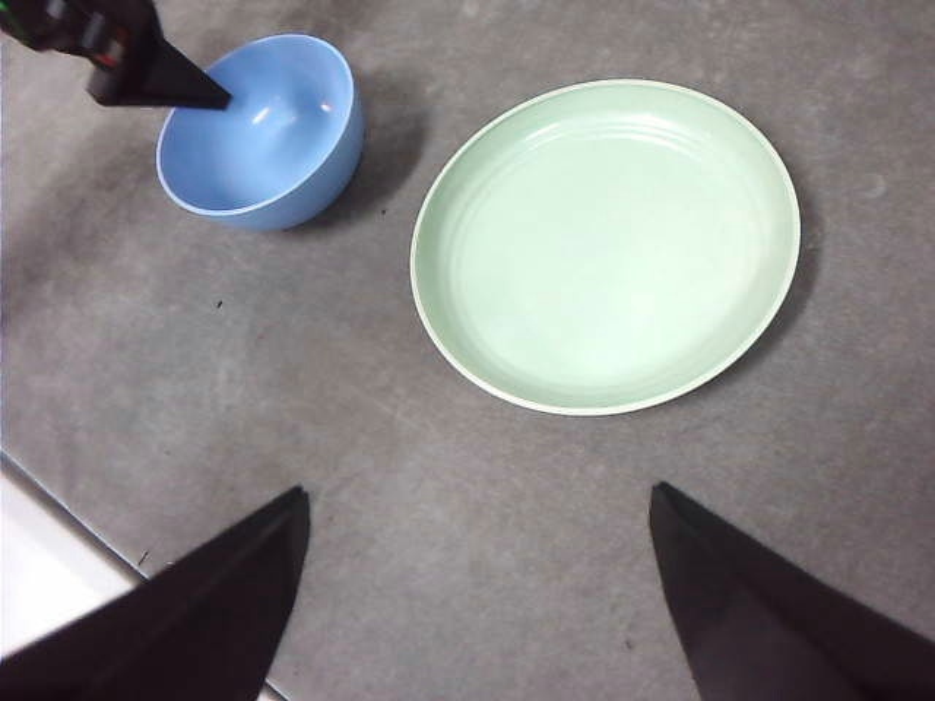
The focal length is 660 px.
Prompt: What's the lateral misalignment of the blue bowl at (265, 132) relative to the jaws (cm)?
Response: About 14.7 cm left.

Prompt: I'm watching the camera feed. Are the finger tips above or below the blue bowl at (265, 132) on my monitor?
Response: The finger tips appear below the blue bowl at (265, 132) in the picture.

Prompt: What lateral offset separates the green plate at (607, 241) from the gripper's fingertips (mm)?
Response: Probably 71 mm right.

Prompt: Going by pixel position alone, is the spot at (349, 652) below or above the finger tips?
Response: In the picture, the spot at (349, 652) is below the finger tips.

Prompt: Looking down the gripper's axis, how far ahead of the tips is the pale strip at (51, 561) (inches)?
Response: Approximately 8.2 in.

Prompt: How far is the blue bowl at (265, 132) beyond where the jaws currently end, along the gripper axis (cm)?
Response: About 37.4 cm, forward only.

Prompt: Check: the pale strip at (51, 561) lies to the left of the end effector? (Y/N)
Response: Y

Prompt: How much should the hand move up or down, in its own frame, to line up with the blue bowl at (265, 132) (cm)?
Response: Move 4.6 cm up.

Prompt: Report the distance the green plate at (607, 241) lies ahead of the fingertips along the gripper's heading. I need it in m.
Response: 0.258 m more.

